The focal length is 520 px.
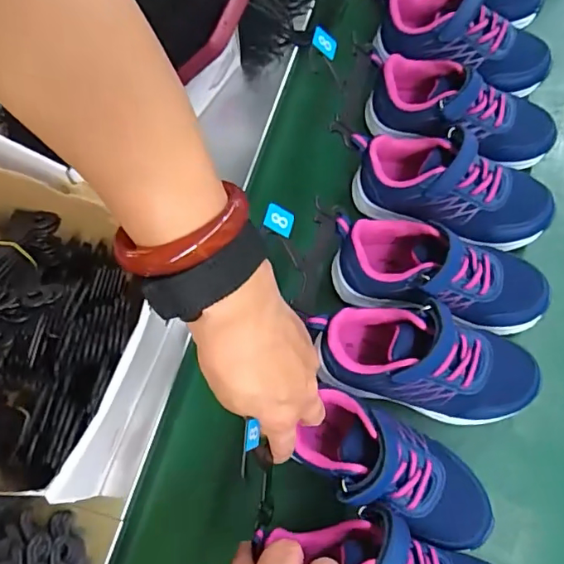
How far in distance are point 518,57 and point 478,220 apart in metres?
0.180

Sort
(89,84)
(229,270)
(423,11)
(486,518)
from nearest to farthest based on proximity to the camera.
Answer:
(89,84), (229,270), (486,518), (423,11)

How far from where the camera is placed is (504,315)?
0.398 m

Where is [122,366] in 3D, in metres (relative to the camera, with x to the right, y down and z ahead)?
(-0.100, 0.054, 0.327)

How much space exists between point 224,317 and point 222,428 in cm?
18.0

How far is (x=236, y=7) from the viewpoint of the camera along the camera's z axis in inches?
14.51

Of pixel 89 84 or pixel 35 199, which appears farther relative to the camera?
pixel 35 199

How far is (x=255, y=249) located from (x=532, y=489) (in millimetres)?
302

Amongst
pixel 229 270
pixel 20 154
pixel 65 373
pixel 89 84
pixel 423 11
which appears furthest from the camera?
pixel 423 11

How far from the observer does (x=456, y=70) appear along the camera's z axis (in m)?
0.457

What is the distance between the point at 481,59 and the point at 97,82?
0.405 metres

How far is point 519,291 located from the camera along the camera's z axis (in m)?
0.400

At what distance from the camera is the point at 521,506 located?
0.383 metres

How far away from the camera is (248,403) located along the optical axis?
0.290 m

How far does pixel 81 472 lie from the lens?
32.8 centimetres

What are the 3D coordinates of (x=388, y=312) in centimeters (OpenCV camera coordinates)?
(8.0, 2.4, 38.7)

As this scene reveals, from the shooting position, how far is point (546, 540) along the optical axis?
1.247ft

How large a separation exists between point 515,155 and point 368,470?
31.4cm

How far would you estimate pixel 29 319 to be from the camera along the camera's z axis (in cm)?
34.7

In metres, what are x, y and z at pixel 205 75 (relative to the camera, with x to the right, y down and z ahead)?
(-0.066, -0.178, 0.460)

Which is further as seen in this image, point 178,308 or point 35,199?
point 35,199

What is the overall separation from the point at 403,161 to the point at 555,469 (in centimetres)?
29.0

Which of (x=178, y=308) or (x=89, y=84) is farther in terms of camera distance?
(x=178, y=308)
